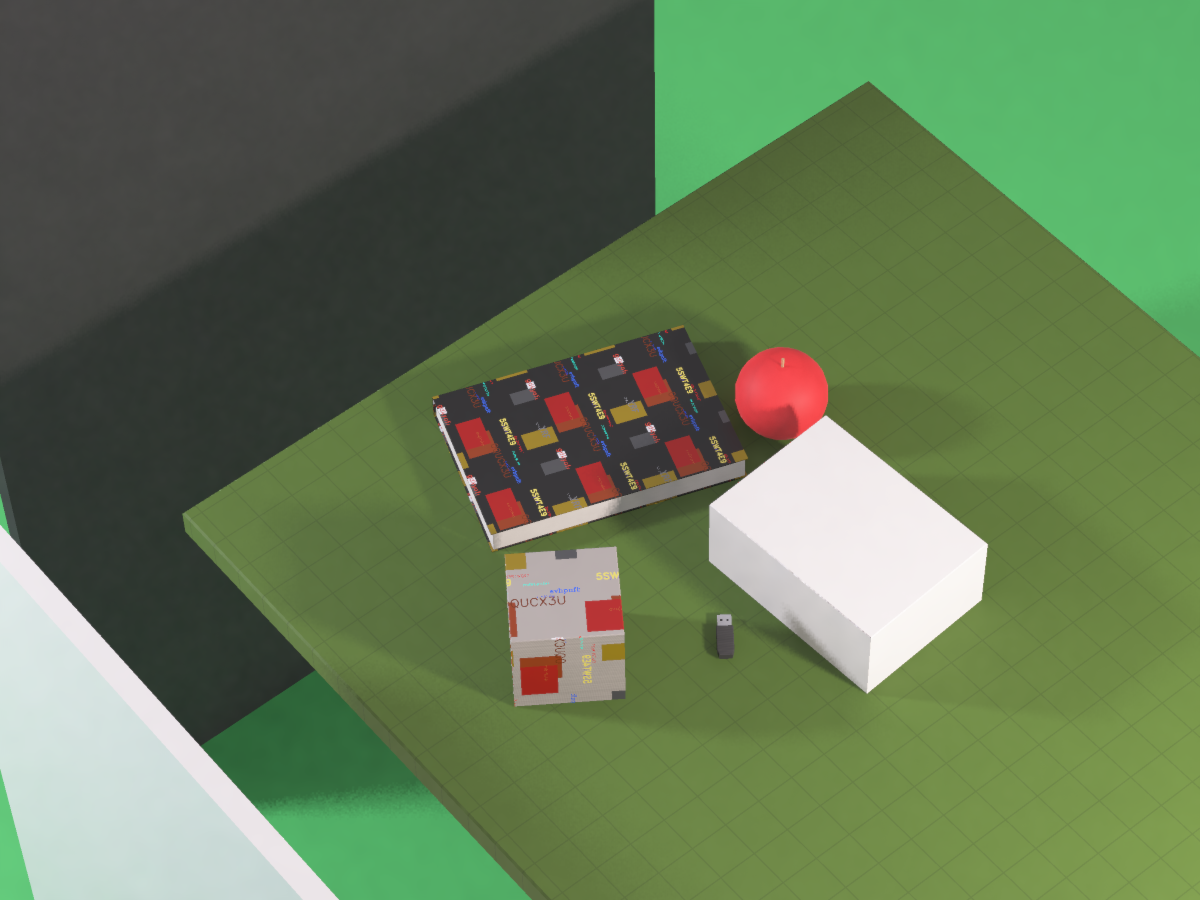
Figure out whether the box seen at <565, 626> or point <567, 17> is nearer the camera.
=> box seen at <565, 626>
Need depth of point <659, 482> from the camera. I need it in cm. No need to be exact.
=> 317
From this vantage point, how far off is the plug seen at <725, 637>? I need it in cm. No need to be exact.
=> 310
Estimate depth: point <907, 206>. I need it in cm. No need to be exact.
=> 339
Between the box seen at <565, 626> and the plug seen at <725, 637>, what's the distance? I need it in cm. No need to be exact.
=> 16
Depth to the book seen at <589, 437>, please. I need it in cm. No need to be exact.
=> 320
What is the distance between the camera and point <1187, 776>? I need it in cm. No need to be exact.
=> 301
